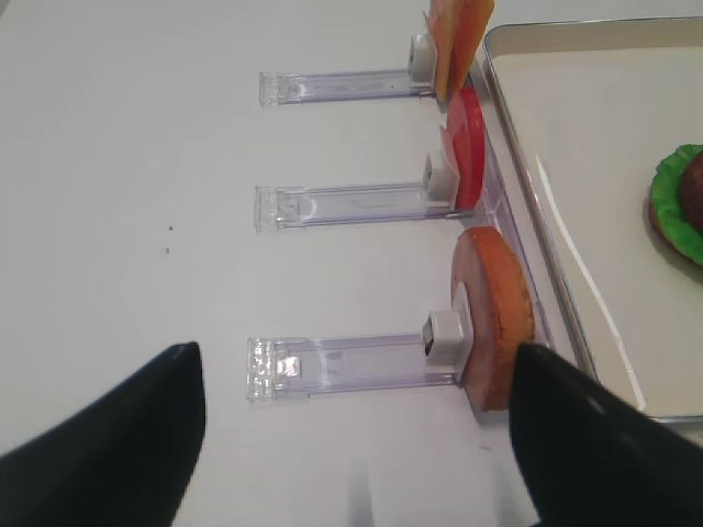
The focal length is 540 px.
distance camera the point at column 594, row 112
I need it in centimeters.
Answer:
Approximately 45.9 cm.
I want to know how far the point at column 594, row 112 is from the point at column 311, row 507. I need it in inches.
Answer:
Approximately 14.9 in.
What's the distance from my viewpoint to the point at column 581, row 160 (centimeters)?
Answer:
Approximately 42.8 cm.
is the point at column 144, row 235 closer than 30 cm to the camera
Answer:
No.
